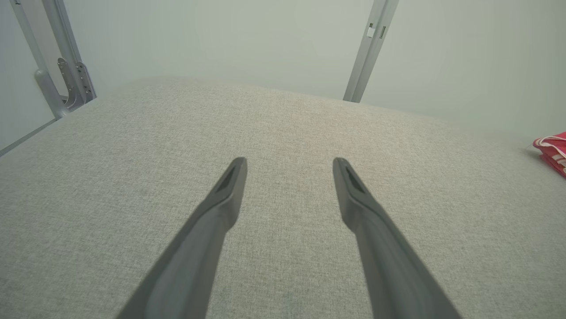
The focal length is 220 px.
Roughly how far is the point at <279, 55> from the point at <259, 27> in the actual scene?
around 0.094 meters
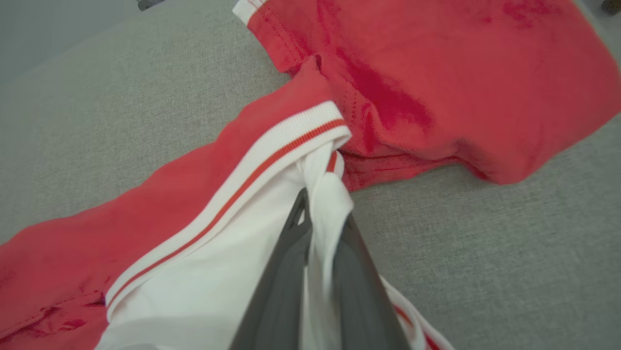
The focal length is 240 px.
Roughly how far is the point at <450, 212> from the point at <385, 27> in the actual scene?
around 0.104 meters
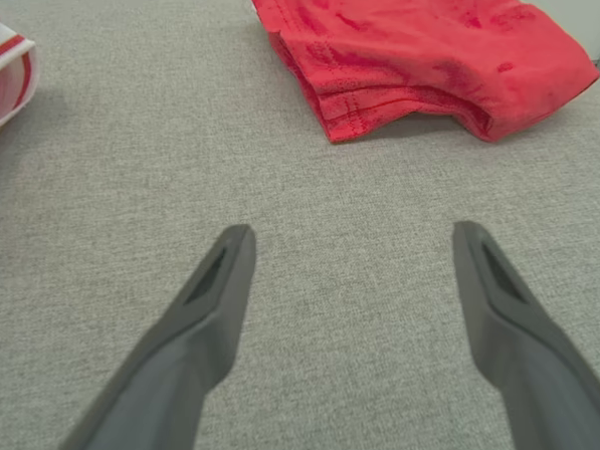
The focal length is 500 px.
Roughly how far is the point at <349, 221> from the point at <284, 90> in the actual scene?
around 0.101 meters
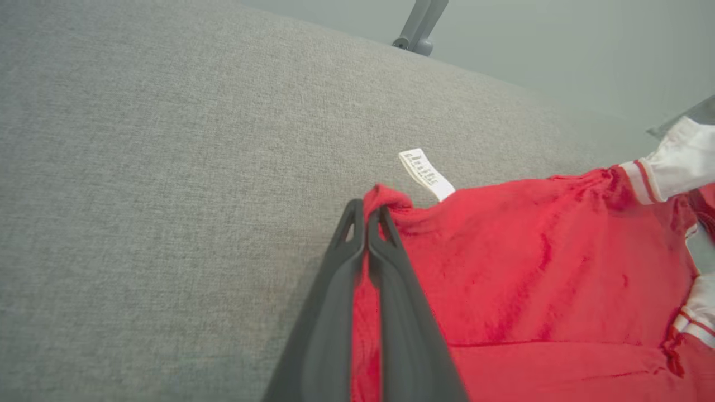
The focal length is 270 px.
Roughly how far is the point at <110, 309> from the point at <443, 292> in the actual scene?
around 0.155 meters
